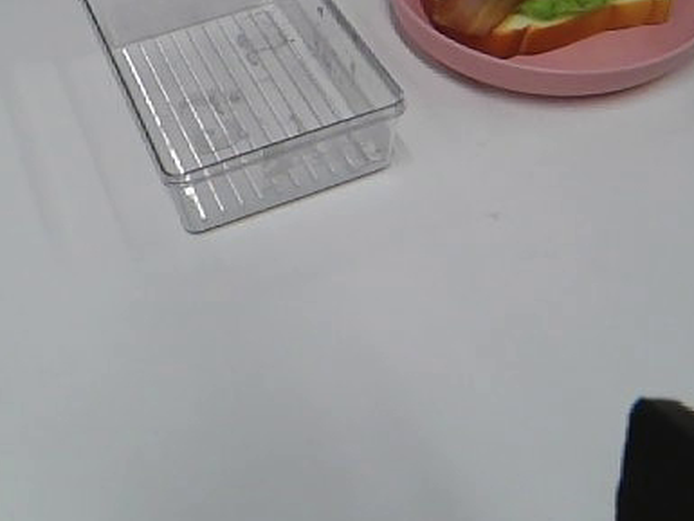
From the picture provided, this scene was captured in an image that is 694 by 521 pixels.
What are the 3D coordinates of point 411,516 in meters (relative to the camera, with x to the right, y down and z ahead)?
(0.026, 0.105, 0.372)

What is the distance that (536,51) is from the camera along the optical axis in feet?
1.802

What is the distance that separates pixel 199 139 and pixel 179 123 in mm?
19

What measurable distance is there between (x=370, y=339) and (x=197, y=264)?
0.327 feet

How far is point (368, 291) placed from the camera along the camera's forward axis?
0.445 m

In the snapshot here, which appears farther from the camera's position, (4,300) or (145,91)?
(145,91)

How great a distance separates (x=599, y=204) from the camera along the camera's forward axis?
18.85 inches

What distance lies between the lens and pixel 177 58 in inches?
22.04

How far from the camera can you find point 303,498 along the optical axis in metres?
0.377

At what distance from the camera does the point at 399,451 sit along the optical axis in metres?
0.390

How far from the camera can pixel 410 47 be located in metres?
0.564

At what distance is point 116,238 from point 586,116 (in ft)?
0.906

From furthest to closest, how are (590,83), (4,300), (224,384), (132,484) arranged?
1. (590,83)
2. (4,300)
3. (224,384)
4. (132,484)

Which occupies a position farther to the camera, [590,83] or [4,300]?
[590,83]

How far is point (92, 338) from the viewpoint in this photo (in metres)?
0.427

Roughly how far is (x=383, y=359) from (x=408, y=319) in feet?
0.085

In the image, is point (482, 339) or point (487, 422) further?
point (482, 339)

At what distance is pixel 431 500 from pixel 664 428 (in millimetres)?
276

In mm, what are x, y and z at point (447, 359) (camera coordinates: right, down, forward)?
(47, 46, 420)

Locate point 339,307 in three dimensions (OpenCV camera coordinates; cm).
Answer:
(-0.4, 2.3, 43.8)

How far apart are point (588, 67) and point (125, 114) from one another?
28.0cm

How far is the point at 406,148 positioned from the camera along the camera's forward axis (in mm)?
508

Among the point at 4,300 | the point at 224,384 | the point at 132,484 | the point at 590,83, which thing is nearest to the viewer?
the point at 132,484
